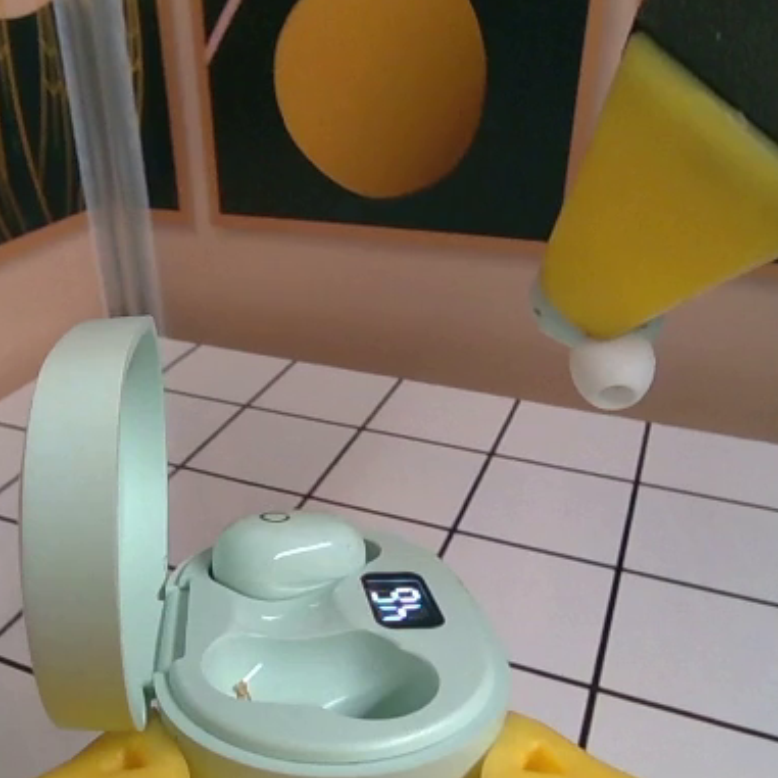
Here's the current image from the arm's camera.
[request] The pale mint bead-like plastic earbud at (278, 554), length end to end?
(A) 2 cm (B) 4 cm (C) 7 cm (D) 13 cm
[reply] A
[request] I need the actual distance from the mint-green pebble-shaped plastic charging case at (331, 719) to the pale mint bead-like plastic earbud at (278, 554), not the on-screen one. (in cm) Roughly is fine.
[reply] 3 cm.
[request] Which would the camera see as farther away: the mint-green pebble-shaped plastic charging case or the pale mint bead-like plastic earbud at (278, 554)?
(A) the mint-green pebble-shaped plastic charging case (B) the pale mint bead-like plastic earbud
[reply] B
